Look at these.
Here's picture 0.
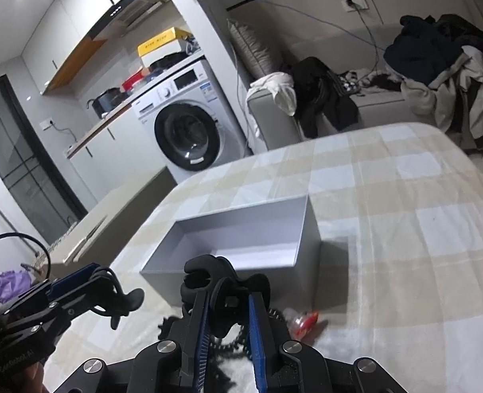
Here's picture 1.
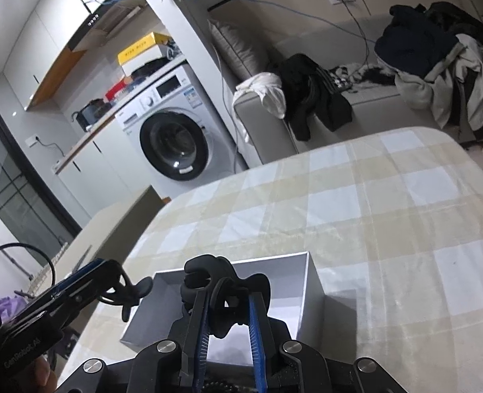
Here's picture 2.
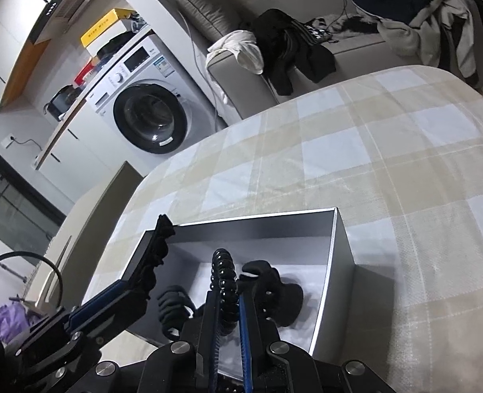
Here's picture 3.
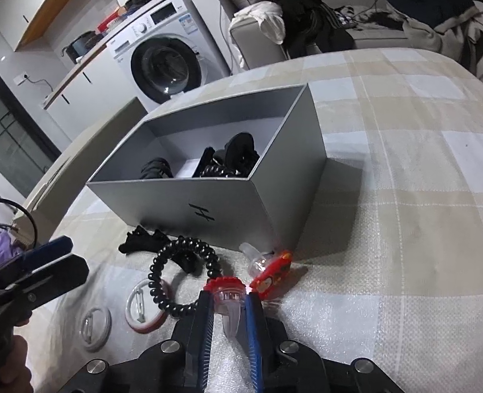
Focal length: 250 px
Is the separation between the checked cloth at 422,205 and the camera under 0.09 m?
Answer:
no
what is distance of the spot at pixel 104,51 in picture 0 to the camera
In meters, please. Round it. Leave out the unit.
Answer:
1.84
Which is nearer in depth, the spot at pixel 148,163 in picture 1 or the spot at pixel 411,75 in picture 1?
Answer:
spot at pixel 411,75 in picture 1
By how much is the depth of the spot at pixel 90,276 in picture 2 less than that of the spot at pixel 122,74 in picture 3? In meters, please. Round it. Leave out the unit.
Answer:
0.95
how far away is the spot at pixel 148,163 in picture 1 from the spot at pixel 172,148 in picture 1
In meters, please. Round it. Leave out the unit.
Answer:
0.20
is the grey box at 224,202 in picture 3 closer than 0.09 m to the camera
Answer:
no
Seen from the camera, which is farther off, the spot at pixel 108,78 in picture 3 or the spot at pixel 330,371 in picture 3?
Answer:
spot at pixel 108,78 in picture 3
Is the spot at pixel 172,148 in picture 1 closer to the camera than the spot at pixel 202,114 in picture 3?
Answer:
no
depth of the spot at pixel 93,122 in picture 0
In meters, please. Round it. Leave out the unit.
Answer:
2.32
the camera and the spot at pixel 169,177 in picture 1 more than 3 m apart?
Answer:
no
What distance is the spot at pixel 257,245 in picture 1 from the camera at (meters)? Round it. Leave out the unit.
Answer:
0.33
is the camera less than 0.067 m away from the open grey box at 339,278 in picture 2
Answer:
no
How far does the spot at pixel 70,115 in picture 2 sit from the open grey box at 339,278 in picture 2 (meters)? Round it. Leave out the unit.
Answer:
1.92
